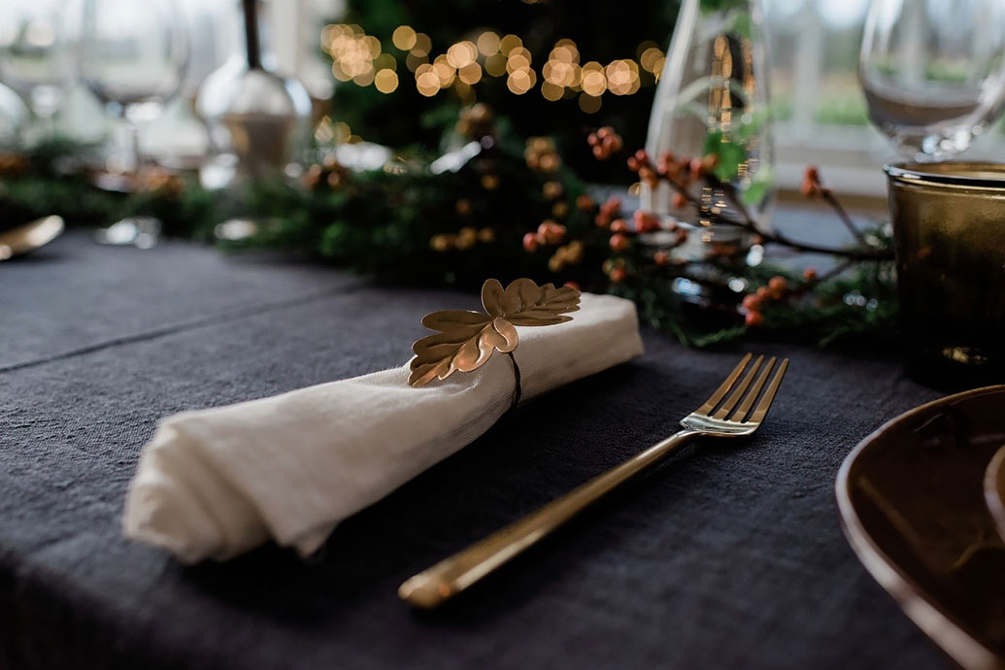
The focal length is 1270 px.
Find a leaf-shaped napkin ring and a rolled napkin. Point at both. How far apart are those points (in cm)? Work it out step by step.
Leaf-shaped napkin ring: at (486, 329), depth ≈ 54.3 cm
Rolled napkin: at (341, 442), depth ≈ 46.4 cm
Offset across the image ≈ 6.7 cm
Depth offset = 54.3 - 46.4 = 7.9 cm
Straight-line distance = √(offset across the image² + depth offset²) = √(6.7² + 7.9²) = 10.4 cm
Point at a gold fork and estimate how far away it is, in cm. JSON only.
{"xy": [600, 486], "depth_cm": 47.1}
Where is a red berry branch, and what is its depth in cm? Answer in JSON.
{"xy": [737, 211], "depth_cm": 72.9}
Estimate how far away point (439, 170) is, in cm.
85.8
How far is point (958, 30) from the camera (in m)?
0.768
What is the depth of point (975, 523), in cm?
43.3
